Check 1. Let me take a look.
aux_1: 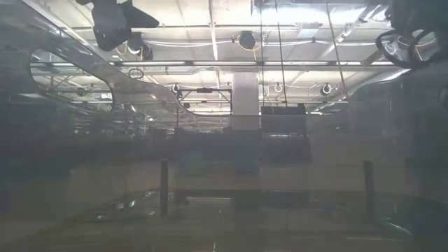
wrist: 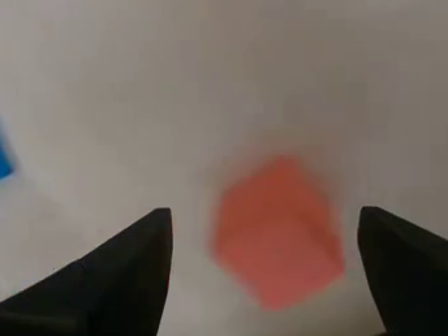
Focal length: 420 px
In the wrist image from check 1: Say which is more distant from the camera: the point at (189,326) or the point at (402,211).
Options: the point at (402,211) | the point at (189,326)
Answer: the point at (189,326)
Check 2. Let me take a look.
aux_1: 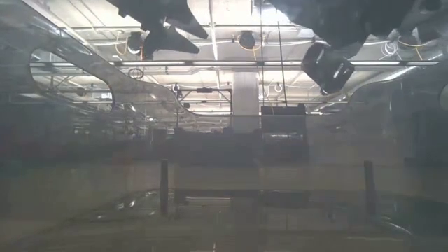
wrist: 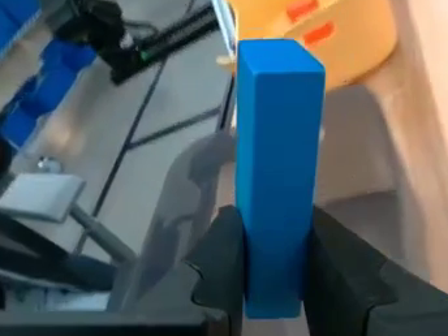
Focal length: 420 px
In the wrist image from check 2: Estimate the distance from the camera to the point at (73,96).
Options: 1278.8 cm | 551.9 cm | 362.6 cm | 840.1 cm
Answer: 362.6 cm
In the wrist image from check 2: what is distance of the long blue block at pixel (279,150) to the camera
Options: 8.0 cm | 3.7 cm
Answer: 8.0 cm
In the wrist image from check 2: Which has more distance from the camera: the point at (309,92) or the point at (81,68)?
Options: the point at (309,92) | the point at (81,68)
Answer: the point at (81,68)
